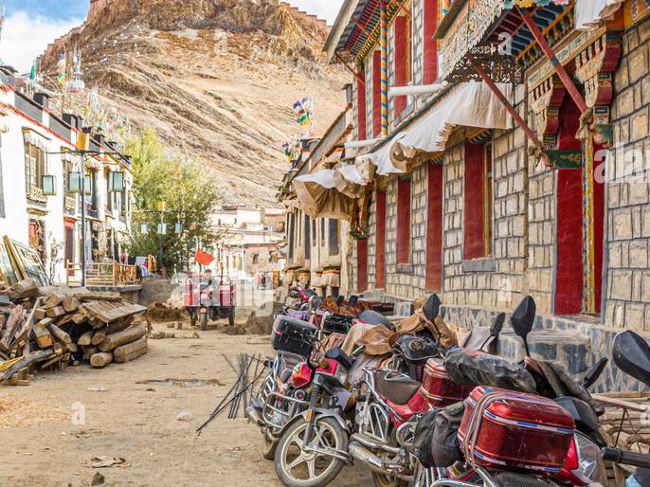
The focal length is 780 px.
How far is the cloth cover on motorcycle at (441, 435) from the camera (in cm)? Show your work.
Edges: (444, 407), (444, 467)
Actual size ≈ 32.3 cm
Size in pixels = 467 − 407 = 60 px
Depth = focal length × actual size ÷ size in pixels = 780 × 32.3 ÷ 60 = 419.9 cm
